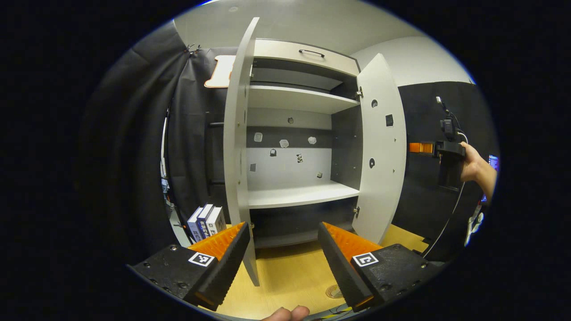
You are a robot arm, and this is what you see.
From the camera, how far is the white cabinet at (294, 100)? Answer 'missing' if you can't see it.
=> roughly 55.2cm
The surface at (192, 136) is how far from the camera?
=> roughly 63.8cm
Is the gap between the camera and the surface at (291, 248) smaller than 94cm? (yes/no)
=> yes
